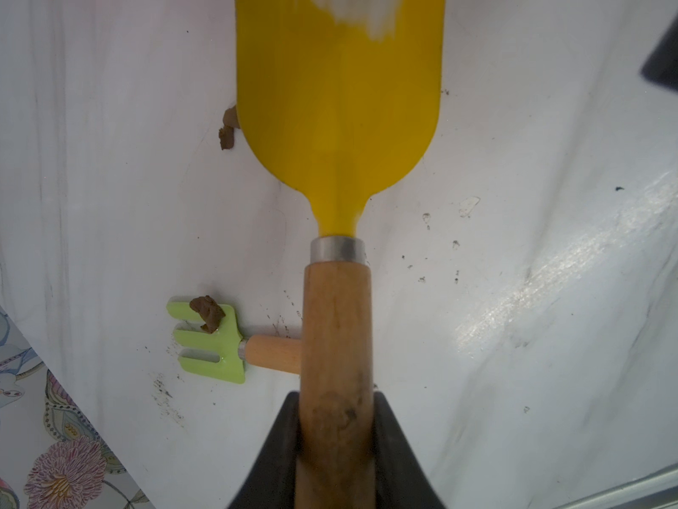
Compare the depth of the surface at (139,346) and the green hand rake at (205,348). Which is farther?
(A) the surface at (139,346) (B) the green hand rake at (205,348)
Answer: A
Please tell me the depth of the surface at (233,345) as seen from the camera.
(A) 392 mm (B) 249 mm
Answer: B
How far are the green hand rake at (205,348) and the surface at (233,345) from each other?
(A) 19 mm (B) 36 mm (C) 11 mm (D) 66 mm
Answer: B
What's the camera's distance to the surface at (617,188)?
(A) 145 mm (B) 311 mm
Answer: A
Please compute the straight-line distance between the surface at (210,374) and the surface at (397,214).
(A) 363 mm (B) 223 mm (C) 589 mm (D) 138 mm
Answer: B
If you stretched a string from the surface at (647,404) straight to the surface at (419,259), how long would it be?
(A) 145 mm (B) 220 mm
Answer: A
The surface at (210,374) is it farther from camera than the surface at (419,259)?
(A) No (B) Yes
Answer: B
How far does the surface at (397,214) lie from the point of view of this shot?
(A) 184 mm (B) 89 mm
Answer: A
